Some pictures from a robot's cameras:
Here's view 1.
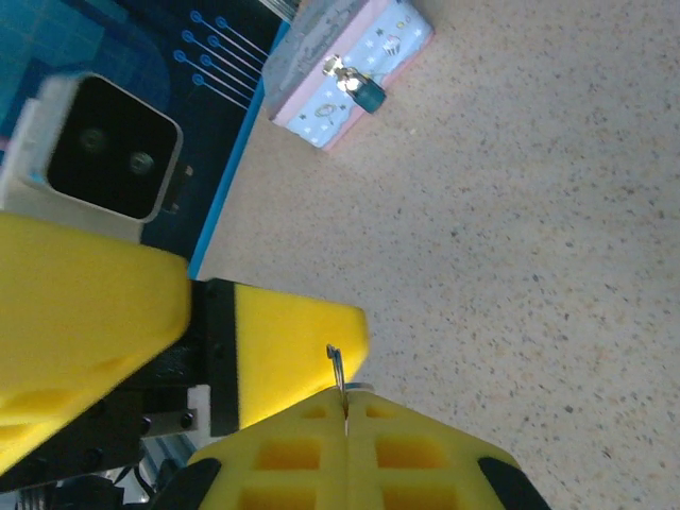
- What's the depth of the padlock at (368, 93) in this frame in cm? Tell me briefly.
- It's about 41.6 centimeters away.
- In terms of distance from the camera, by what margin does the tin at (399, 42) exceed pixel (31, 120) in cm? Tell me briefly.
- Depth difference is 25.2 centimeters.
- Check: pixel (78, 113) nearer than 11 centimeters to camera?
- no
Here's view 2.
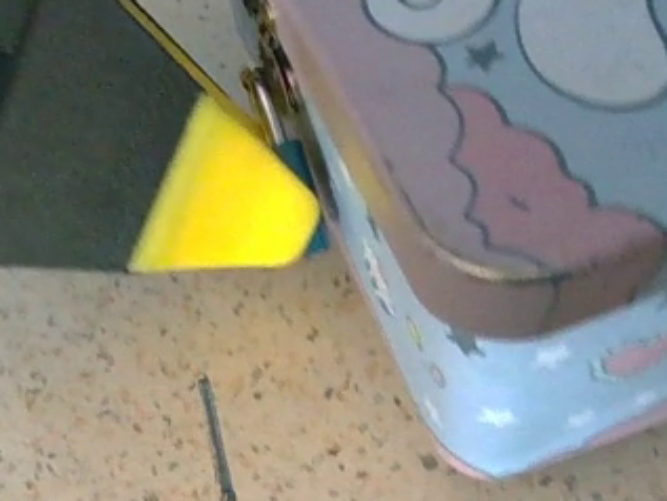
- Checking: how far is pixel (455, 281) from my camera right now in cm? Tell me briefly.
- The depth is 11.2 centimeters.
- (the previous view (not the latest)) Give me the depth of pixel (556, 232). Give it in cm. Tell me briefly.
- Maybe 24.6 centimeters.
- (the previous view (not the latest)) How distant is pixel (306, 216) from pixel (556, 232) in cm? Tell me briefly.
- ~27.6 centimeters
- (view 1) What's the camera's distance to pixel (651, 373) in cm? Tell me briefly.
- 19.1 centimeters or so.
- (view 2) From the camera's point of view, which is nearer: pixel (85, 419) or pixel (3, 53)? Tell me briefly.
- Pixel (3, 53) is closest.
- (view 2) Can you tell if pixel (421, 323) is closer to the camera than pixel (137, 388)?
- yes
